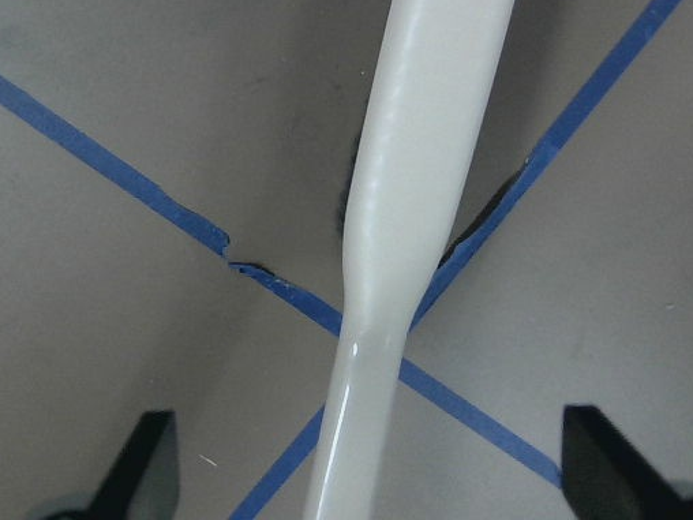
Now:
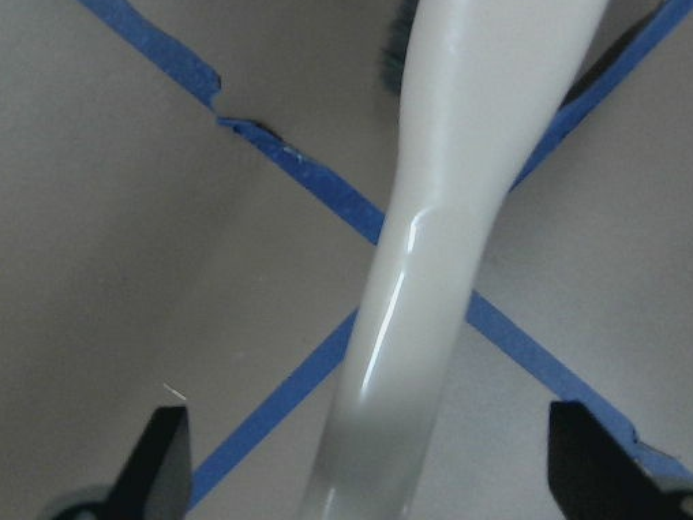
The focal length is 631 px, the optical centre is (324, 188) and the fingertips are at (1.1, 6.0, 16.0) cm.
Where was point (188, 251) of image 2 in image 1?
[213, 358]
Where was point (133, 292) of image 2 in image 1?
[174, 390]
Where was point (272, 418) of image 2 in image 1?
[281, 476]
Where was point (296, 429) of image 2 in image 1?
[300, 483]
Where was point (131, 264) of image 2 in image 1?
[172, 369]
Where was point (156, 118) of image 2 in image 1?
[185, 266]
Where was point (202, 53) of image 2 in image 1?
[216, 221]
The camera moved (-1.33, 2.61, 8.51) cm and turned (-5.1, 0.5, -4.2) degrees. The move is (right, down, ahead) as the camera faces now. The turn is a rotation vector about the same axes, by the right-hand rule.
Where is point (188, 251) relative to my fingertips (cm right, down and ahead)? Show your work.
Match in image 1: (213, 358)
Lens distortion: small
With the camera's turn undone = (213, 358) rotated by (5.1, -0.5, 4.2) degrees = (200, 291)
Disparity in y = 291 - 251 = 40 px
Pixels from centre = 291 - 188 = 103 px
Depth = (focal length * move down - pixels from centre * move ahead) / disparity = (631 * 2.61 - 103 * 8.51) / 40 = (1646.91 - 876.53) / 40 = 770.38 / 40 = 19.3 cm
Right of the camera = (x - centre x) * depth / focal length = (188 - 324) * 19.3 / 631 = -4.2 cm
Down from the camera = (y - centre y) * depth / focal length = (251 - 188) * 19.3 / 631 = 1.9 cm
From the fingertips = (right, down, depth) - fingertips = (-4.2, 1.9, 19.3) - (1.1, 6.0, 16.0) = (-5.3, -4.1, 3.3) cm
Between the fingers? no
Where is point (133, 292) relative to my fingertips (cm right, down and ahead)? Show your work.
Match in image 1: (174, 390)
Lens distortion: small
With the camera's turn undone = (174, 390) rotated by (5.1, -0.5, 4.2) degrees = (160, 319)
Disparity in x = 160 - 133 = 27 px
Pixels from centre = 160 - 324 = -164 px
Depth = (focal length * move right - pixels from centre * move ahead) / disparity = (631 * (-1.33) - (-164) * 8.51) / 27 = (-839.23 - (-1395.64)) / 27 = 556.41 / 27 = 20.6 cm
Right of the camera = (x - centre x) * depth / focal length = (133 - 324) * 20.6 / 631 = -6.2 cm
Down from the camera = (y - centre y) * depth / focal length = (292 - 188) * 20.6 / 631 = 3.4 cm
From the fingertips = (right, down, depth) - fingertips = (-6.2, 3.4, 20.6) - (1.1, 6.0, 16.0) = (-7.3, -2.6, 4.6) cm
Between the fingers? no
